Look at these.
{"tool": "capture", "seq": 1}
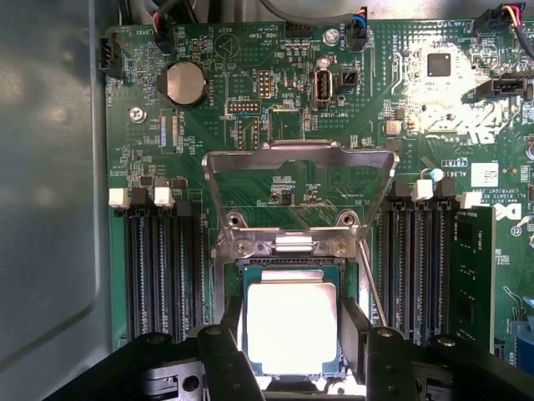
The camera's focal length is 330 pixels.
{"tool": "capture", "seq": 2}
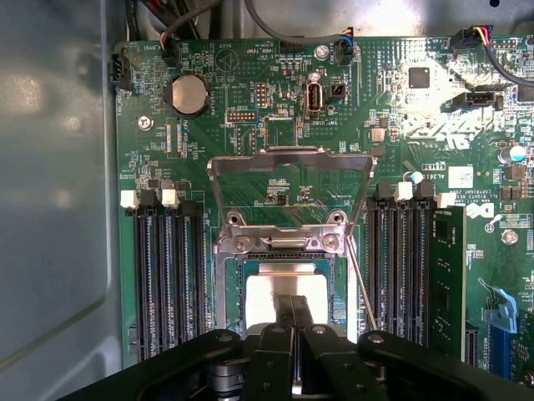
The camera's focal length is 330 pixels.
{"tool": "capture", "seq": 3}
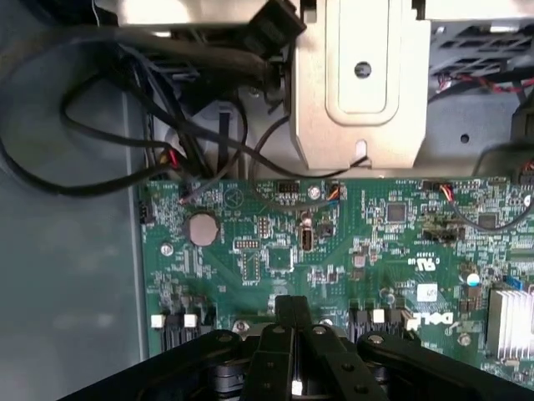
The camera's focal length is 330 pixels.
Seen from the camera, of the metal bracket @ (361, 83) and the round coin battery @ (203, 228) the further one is the round coin battery.
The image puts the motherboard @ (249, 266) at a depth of twenty-one centimetres.
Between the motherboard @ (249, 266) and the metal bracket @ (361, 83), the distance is fourteen centimetres.
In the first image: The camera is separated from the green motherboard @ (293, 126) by sixteen centimetres.
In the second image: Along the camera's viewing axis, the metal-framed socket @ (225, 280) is eighteen centimetres out.
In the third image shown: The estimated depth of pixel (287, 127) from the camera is twenty-one centimetres.
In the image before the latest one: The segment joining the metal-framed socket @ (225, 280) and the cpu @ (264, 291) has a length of two centimetres.
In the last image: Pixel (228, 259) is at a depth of twenty-one centimetres.
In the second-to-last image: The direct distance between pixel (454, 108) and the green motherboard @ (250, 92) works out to eleven centimetres.
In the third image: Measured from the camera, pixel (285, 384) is eight centimetres away.
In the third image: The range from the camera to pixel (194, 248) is twenty-one centimetres.
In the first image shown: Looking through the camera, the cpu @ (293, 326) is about sixteen centimetres away.
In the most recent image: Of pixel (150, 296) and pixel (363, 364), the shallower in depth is pixel (363, 364).
